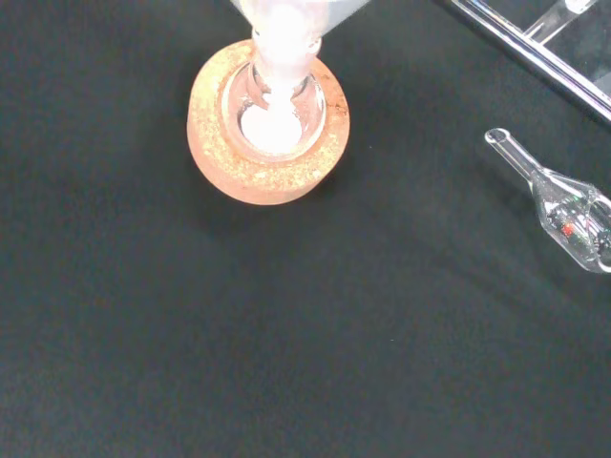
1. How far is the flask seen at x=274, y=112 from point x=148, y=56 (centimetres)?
My estimate is 8.0 centimeters.
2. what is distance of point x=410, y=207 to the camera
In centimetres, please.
Looks like 32.1 centimeters.
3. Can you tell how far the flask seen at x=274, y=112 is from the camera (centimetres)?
I'd say 27.1 centimeters.
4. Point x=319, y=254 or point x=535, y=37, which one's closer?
Point x=319, y=254 is closer.
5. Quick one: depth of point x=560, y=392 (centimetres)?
About 32.1 centimeters.
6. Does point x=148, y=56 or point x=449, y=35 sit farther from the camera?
Point x=449, y=35 is further.
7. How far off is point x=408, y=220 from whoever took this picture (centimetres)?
31.9 centimeters or so.
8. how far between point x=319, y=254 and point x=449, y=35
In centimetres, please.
Approximately 15.9 centimeters.
